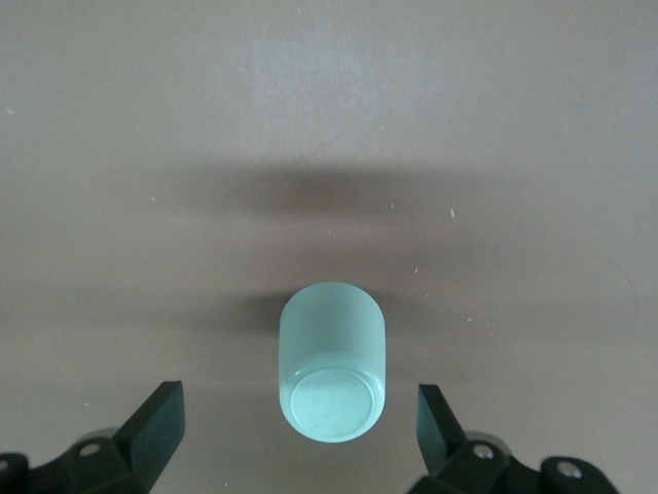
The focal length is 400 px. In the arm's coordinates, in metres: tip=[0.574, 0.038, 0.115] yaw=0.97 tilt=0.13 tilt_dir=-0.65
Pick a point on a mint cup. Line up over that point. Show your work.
Mint cup: pixel (332, 337)
Where the gripper would land: (312, 325)
Error right in the image ≈ 0.011 m
Error up in the image ≈ -0.002 m
Image right, in the arm's axes = (cos(yaw), sin(yaw)) = (cos(0.97), sin(0.97)) = (0.565, 0.825)
Image up, in the arm's axes = (-sin(yaw), cos(yaw)) = (-0.825, 0.565)
Move = error right * image right + error up * image up = 0.011 * (0.565, 0.825) + (-0.002) * (-0.825, 0.565) = (0.008, 0.008) m
New position = tip + move = (0.574, 0.038) + (0.008, 0.008) = (0.582, 0.046) m
Length of the move = sqrt(0.008^2 + 0.008^2) = 0.011 m
Already lined up (within 0.02 m)? 0.011 < 0.02, so yes
